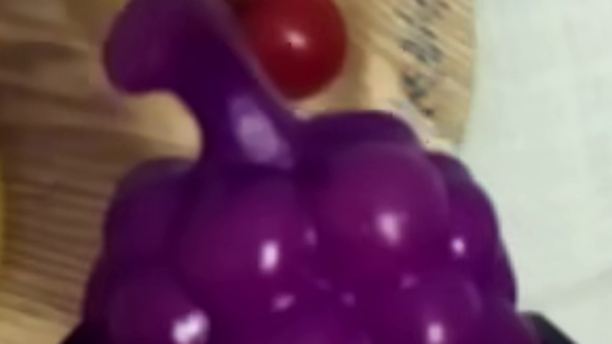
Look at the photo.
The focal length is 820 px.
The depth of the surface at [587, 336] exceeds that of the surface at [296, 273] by 30.8 cm.
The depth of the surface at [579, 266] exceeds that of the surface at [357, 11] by 6.0 cm.
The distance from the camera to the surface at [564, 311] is 40.4 cm.
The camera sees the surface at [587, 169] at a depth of 39.5 cm.
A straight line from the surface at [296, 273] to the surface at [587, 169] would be 32.5 cm long.
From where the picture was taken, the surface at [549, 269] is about 39.7 cm away.
